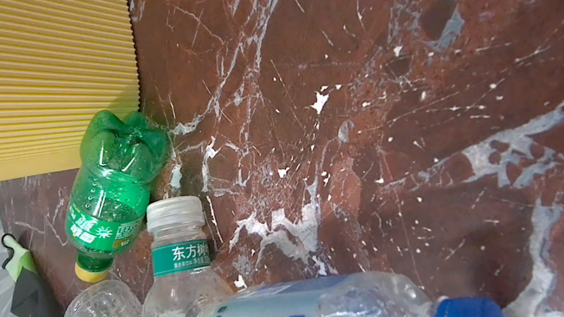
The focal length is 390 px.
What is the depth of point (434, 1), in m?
0.179
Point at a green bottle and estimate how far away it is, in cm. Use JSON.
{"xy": [124, 149], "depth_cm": 29.6}
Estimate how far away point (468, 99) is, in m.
0.173
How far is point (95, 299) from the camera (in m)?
0.350
